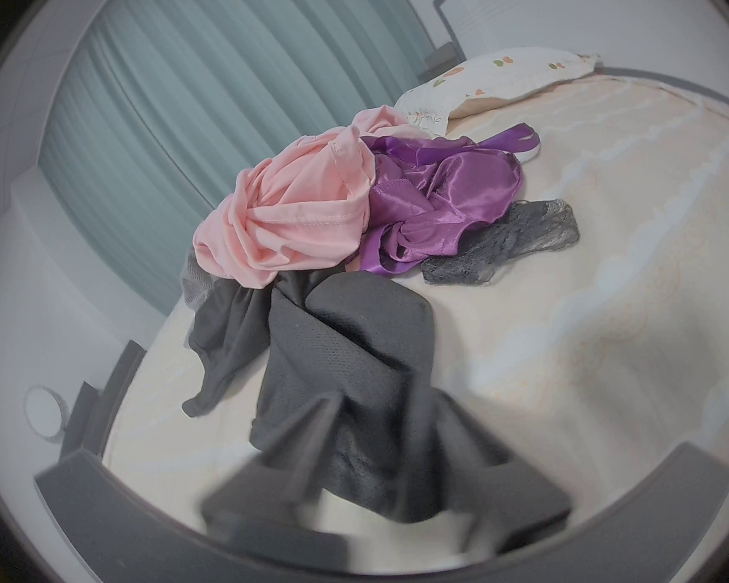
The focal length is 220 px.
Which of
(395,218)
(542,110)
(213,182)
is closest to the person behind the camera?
(395,218)

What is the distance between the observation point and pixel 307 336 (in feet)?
0.49

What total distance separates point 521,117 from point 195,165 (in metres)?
1.70

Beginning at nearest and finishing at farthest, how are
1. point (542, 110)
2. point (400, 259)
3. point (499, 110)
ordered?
point (400, 259)
point (542, 110)
point (499, 110)

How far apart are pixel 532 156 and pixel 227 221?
0.917ft

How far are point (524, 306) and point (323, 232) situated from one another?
5.33 inches

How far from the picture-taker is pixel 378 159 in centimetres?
16.0

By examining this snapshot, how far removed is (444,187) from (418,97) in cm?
50.2

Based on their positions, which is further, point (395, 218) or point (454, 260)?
point (395, 218)

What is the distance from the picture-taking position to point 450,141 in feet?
0.60

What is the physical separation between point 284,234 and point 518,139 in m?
0.24

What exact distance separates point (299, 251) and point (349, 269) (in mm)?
40

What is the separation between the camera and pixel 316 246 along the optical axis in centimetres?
15.8

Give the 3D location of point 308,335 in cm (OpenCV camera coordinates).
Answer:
(-4.0, 3.1, 15.1)

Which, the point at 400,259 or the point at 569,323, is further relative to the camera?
the point at 400,259

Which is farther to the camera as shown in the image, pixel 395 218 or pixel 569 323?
pixel 395 218

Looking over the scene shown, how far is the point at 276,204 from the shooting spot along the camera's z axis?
157 mm

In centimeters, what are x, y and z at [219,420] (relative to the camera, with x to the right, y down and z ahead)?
(-12.9, 11.4, 15.7)

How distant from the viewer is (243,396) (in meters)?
0.16

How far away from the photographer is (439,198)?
142mm

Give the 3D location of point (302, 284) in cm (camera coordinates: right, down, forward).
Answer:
(-4.6, -0.5, 16.0)

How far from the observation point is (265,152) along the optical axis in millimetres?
1110

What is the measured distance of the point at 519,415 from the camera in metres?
0.06
